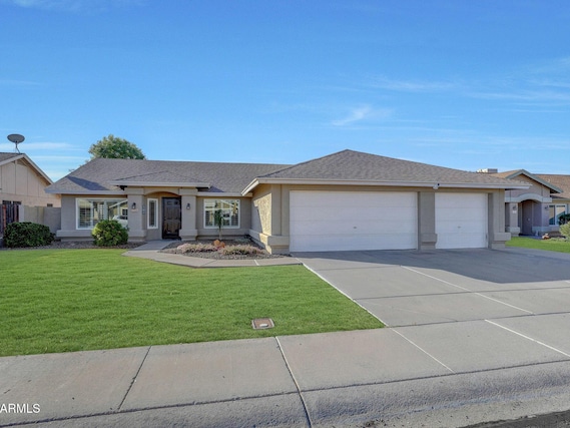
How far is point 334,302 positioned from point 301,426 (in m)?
3.38

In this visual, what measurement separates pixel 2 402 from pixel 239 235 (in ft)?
51.9

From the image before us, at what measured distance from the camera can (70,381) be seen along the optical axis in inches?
132

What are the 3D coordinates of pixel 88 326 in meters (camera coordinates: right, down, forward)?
(-2.84, 1.63, 4.84)

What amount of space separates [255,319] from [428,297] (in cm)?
357

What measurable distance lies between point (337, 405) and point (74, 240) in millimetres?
18364

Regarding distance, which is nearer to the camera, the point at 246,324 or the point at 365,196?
the point at 246,324

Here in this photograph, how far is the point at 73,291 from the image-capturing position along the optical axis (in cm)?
685

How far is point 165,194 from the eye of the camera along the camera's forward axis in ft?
60.0

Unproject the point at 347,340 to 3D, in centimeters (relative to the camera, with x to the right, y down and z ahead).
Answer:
(82, 167, 439)

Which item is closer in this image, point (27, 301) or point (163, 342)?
point (163, 342)

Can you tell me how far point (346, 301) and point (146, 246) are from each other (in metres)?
11.7

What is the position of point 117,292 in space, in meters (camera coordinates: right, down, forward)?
(-3.40, 1.59, 6.79)

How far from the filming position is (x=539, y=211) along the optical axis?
25558 mm

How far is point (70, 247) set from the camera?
597 inches

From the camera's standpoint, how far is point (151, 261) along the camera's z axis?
10.9 m

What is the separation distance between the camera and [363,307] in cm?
584

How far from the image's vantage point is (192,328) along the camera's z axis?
4.77 meters

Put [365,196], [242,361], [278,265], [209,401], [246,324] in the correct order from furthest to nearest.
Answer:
[365,196] > [278,265] > [246,324] > [242,361] > [209,401]

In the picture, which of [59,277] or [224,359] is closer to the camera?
[224,359]

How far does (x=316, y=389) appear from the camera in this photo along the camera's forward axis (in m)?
3.23

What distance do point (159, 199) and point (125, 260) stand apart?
7592 millimetres

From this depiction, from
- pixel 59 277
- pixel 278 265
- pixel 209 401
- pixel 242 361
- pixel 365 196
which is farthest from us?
pixel 365 196
